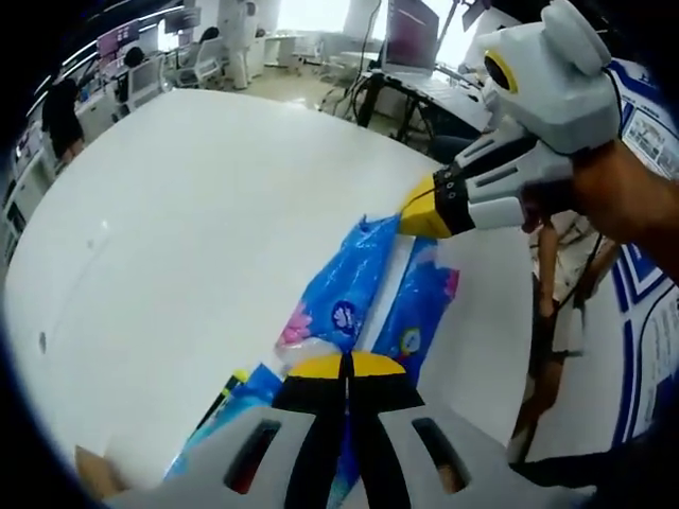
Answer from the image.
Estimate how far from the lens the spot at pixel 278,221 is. ~0.235 metres
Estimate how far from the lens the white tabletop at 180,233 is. ~0.200 metres
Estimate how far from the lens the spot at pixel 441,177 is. ~0.140 metres
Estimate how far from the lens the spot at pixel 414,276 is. ~0.141 metres
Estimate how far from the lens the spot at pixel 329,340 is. ~0.116 metres
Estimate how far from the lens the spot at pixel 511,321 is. ~0.223 metres
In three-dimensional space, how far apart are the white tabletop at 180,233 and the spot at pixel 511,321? ~0.416 metres
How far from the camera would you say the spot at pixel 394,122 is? ~2.186 metres
